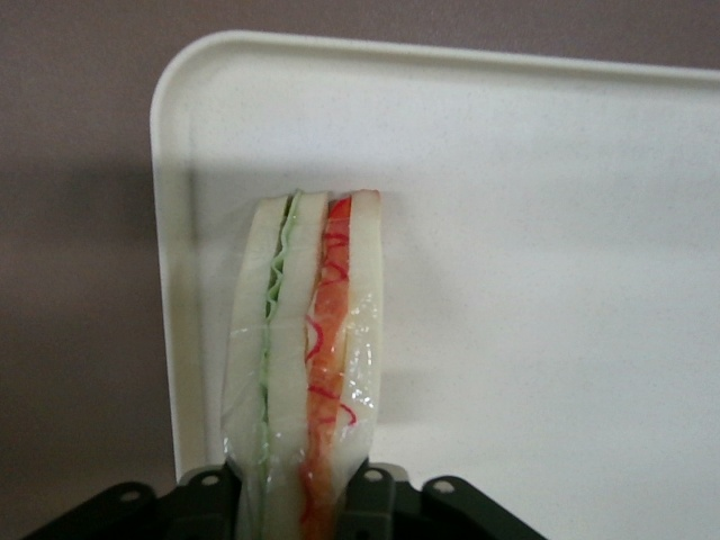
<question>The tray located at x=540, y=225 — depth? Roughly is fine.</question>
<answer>Roughly 19 centimetres.</answer>
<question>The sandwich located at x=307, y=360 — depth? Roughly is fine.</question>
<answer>Roughly 12 centimetres.</answer>
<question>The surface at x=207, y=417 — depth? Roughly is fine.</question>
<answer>Roughly 21 centimetres.</answer>
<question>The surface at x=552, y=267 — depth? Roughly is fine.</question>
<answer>Roughly 19 centimetres.</answer>
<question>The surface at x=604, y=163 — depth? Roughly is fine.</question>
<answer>Roughly 18 centimetres.</answer>
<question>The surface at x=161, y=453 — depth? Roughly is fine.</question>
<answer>Roughly 21 centimetres.</answer>
